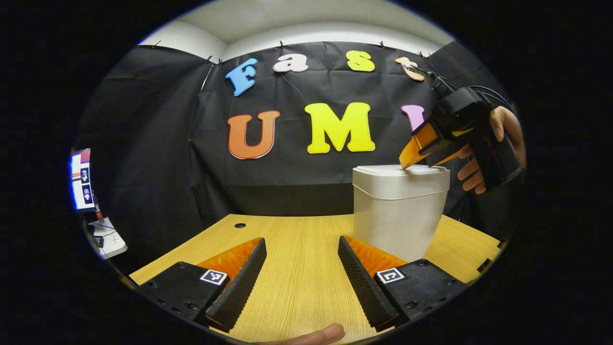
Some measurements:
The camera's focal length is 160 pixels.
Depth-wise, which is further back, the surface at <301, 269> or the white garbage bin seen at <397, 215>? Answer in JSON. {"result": "surface at <301, 269>"}
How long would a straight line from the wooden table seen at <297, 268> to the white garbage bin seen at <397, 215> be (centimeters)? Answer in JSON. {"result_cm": 28.3}
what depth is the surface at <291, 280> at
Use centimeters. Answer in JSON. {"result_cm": 28.0}
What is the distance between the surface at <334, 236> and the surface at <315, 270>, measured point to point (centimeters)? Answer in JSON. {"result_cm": 19.4}
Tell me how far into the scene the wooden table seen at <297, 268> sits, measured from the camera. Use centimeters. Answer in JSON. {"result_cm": 32.9}
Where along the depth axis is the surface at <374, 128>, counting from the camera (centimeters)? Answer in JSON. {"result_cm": 72.9}
